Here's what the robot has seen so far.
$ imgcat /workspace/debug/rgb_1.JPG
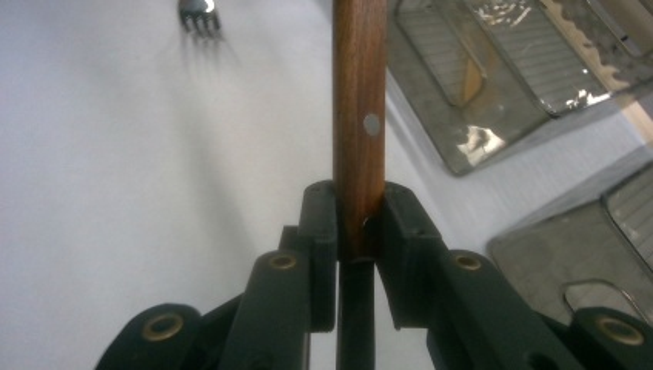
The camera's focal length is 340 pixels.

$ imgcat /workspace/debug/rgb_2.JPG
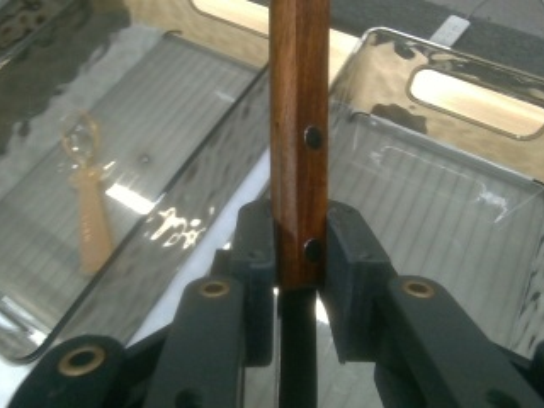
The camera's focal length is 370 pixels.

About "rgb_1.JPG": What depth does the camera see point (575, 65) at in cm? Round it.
Looks like 34 cm.

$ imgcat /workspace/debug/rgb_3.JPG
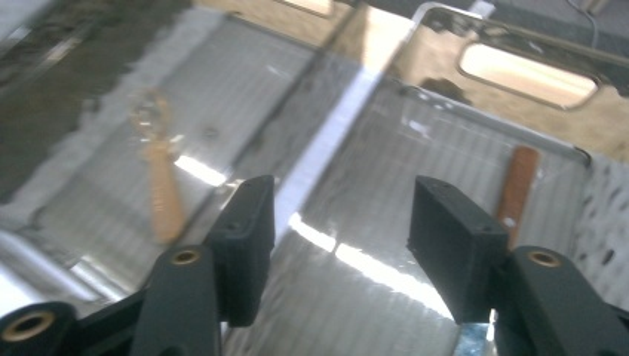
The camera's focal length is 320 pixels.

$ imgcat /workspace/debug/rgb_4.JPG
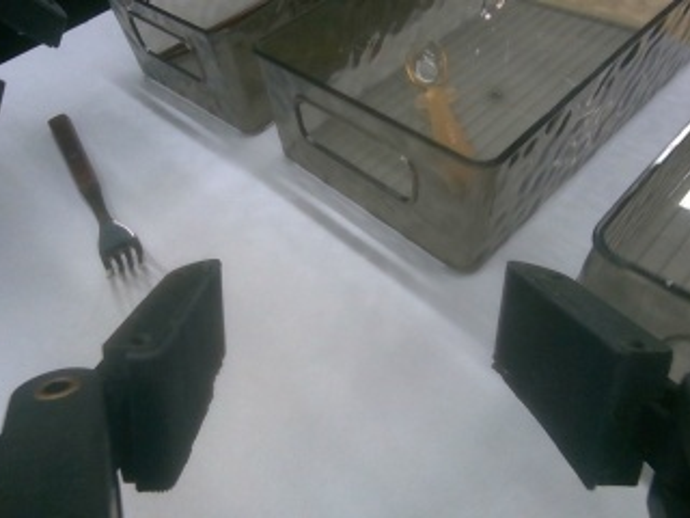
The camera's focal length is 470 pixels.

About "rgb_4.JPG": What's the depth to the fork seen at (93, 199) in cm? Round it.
30 cm, roughly.

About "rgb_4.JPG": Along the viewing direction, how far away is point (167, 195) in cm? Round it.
Roughly 30 cm.

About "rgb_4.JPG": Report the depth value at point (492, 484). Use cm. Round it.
That's 18 cm.

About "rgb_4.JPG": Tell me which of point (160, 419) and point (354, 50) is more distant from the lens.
Point (354, 50), by depth.

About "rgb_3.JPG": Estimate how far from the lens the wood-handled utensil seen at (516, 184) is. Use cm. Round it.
It's roughly 23 cm from the lens.

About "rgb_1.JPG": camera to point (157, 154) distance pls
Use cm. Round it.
17 cm.

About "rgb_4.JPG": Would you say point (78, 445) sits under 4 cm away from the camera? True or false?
false

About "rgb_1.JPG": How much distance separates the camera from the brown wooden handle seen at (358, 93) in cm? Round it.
Depth: 8 cm.

